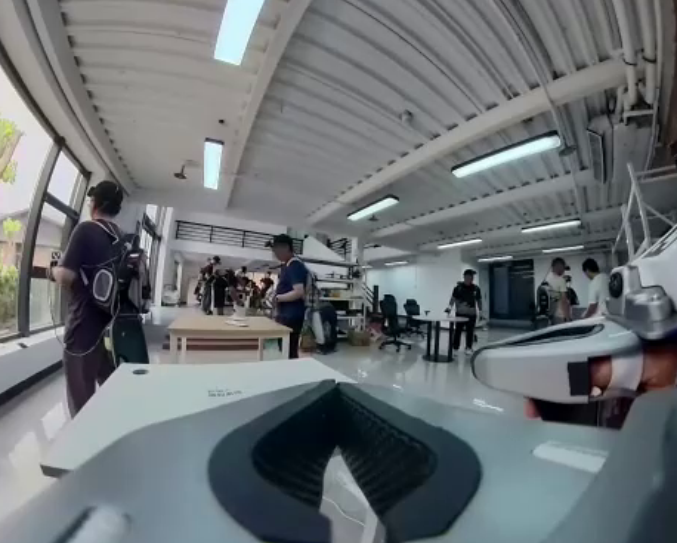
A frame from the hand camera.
<question>How far does point <358, 230> sit from point <439, 238>? Answer in feet.</question>
<answer>My estimate is 6.9 feet.</answer>
<question>How far does point <379, 336> sit from point <419, 361>? Answer in feet.</question>
<answer>My estimate is 5.3 feet.</answer>
<question>How far does point <417, 95> sit from point <311, 73>? Answer in feet.</question>
<answer>My estimate is 3.2 feet.</answer>
<question>Report the depth value at point <358, 230>. Answer in feet.</question>
<answer>Somewhere near 17.7 feet.</answer>
<question>Which object lies further away from the lens, point <439, 238> or point <419, 361>?</question>
<answer>Point <439, 238> is the more distant one.</answer>
